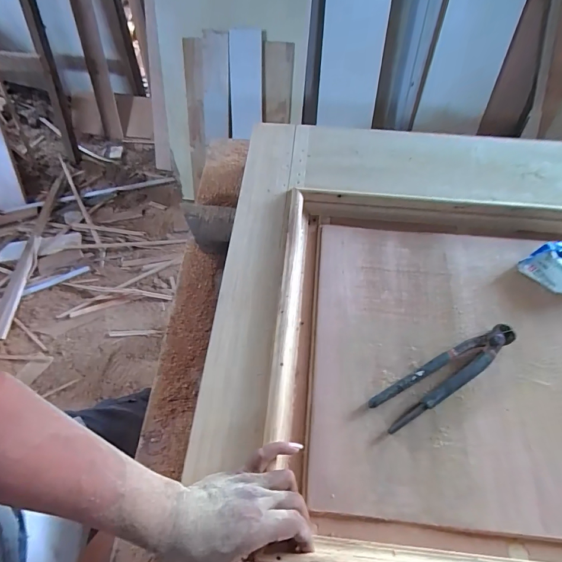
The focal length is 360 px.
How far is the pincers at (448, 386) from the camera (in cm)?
46.4
